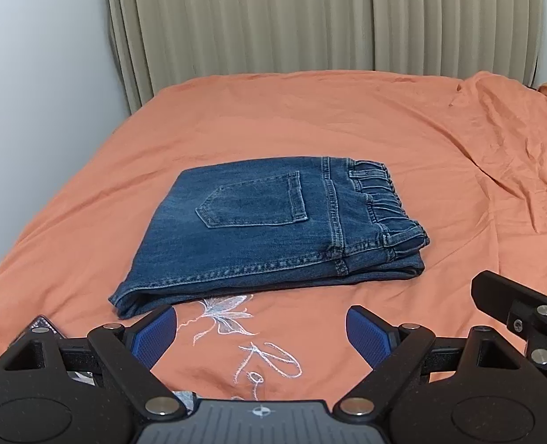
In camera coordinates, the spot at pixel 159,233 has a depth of 14.6 inches.
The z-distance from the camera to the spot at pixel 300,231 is 13.4 inches.
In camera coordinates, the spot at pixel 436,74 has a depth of 60.5 inches.
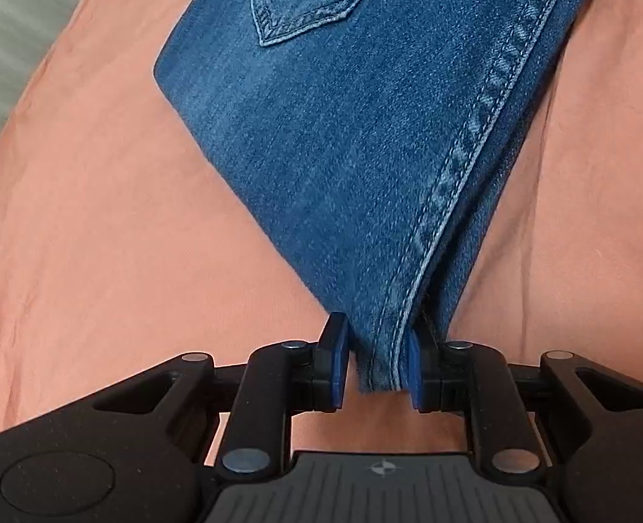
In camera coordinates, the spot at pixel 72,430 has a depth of 2.6 inches.
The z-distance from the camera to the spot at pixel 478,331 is 5.3 inches.
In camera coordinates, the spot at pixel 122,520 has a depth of 2.0 inches.
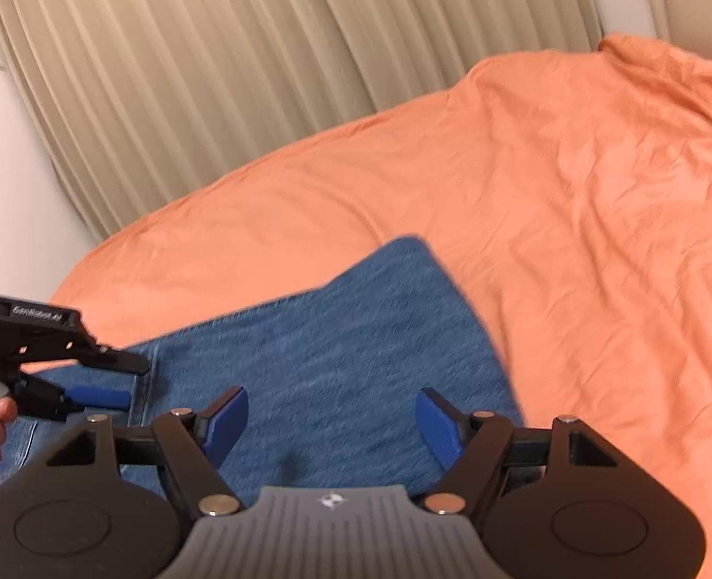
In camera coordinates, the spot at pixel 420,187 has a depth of 16.9 inches.
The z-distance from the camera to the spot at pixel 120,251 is 29.1 inches.
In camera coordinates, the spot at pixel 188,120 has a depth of 49.6 inches.
